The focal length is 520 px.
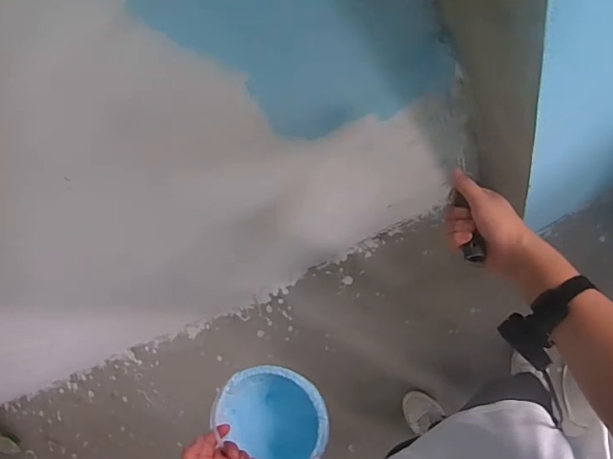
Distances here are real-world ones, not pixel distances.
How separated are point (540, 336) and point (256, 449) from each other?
496mm

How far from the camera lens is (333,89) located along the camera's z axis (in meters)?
0.653

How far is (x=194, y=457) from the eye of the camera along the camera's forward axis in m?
0.586

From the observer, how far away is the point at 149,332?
5.499ft

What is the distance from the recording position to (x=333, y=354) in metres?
1.543

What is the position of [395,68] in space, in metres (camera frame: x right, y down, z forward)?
(0.116, -0.212, 0.659)

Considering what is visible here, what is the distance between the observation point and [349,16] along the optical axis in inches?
20.57

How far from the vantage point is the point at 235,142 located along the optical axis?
697mm

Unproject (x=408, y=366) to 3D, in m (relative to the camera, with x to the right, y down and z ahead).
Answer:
(0.286, 0.400, 1.453)

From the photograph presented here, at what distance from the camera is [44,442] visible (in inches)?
75.87

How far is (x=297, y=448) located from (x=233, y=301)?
0.924 m

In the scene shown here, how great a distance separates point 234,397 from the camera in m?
0.772

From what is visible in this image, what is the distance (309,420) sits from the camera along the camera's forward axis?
722 millimetres

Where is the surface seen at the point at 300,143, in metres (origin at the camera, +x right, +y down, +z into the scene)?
(-0.010, -0.130, 0.785)
